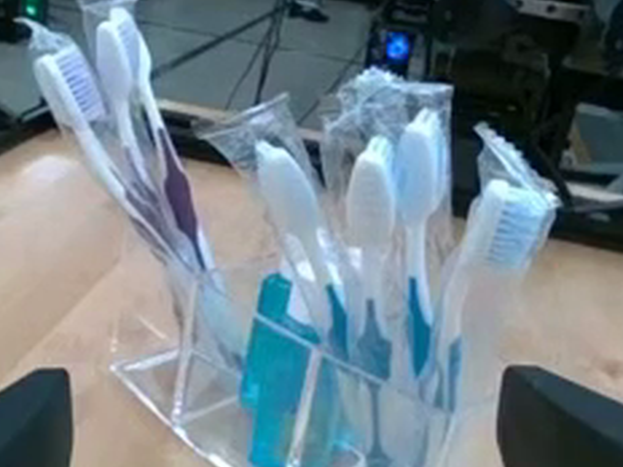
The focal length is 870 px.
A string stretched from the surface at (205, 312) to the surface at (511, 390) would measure 287 mm.
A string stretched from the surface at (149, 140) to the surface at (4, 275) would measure 171 mm.
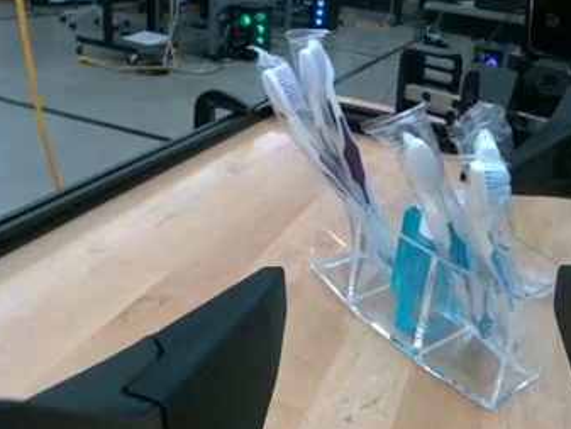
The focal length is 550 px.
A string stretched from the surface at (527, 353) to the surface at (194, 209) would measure 305 mm.
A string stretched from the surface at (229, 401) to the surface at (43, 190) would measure 2235 mm.
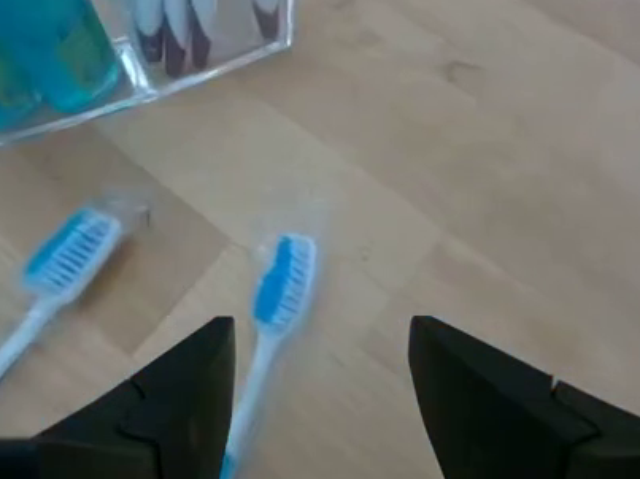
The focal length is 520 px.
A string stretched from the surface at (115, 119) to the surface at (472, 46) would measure 133 mm.
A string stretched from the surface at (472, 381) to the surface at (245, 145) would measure 121 mm.
